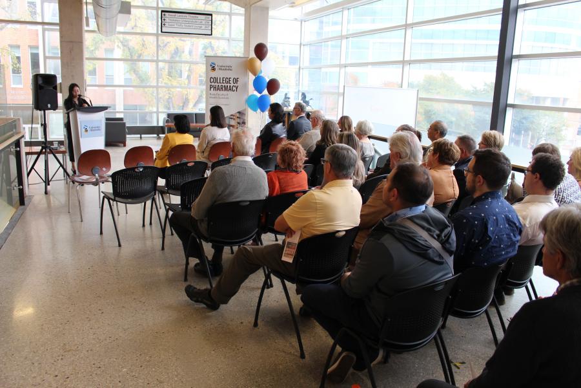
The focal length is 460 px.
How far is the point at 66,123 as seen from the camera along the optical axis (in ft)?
23.8

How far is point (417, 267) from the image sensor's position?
207cm

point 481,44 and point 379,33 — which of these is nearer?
point 481,44

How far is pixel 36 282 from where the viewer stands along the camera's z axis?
365 centimetres

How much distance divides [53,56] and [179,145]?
9307mm

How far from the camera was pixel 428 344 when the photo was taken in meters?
2.98

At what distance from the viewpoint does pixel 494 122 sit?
7055mm

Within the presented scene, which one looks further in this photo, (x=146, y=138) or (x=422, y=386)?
(x=146, y=138)

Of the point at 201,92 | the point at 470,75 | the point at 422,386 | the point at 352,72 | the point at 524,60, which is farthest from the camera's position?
the point at 201,92

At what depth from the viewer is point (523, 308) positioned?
1.37 metres

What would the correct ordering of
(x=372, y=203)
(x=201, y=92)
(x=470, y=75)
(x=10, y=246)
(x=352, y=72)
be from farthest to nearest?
1. (x=201, y=92)
2. (x=352, y=72)
3. (x=470, y=75)
4. (x=10, y=246)
5. (x=372, y=203)

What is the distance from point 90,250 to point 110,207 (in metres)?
0.45

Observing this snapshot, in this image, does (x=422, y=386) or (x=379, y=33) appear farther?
(x=379, y=33)

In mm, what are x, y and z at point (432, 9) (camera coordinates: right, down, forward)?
(2778, -3597, 8953)

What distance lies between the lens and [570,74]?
247 inches

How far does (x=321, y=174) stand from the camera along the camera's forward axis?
5.21 metres

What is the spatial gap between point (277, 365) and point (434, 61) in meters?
7.86

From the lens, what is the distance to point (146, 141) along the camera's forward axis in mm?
13117

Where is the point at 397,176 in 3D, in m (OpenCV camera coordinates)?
(0.51, -0.09, 2.21)

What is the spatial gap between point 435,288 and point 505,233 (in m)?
0.75

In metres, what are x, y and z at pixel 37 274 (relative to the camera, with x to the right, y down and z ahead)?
(-2.09, 0.66, 3.79)

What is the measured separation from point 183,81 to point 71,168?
7307 mm

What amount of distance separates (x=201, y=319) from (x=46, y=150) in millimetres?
4920
